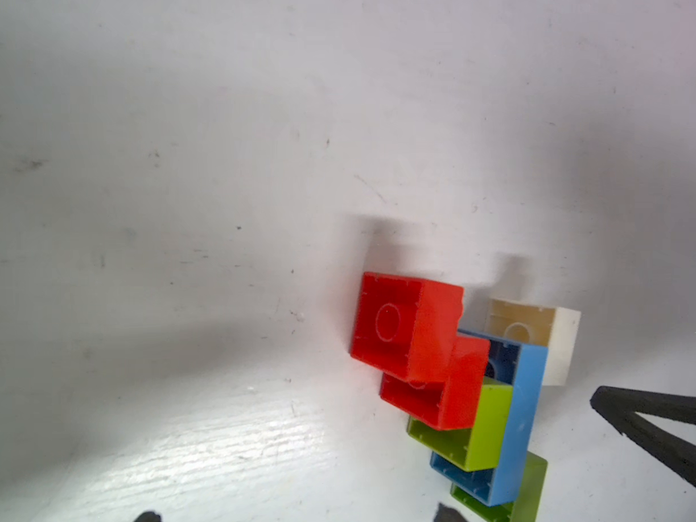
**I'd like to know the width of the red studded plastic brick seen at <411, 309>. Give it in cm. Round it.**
The red studded plastic brick seen at <411, 309>: about 4 cm.

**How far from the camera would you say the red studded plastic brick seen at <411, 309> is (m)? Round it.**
It's 0.12 m away.

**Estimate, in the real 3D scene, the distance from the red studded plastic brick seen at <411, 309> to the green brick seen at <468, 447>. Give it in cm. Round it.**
Around 6 cm.

